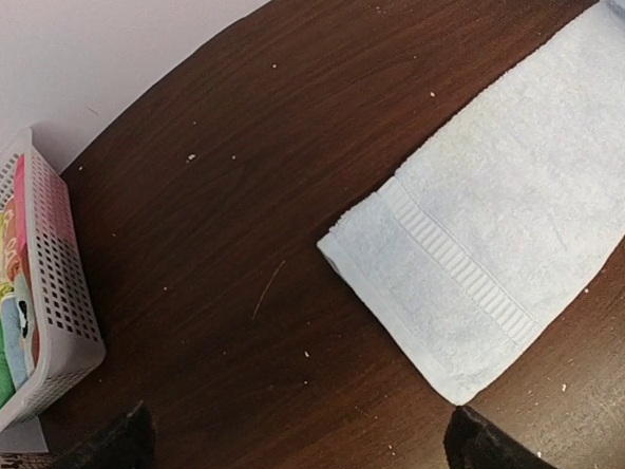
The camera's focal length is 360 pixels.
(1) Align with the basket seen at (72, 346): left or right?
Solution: left
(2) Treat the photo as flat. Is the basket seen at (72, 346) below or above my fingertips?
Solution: above
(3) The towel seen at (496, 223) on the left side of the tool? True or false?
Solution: false
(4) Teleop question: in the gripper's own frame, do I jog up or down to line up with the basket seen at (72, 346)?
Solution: down
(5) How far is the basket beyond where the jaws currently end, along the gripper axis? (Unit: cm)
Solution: 14.0
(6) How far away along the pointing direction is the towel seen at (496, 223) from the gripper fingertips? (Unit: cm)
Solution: 15.8
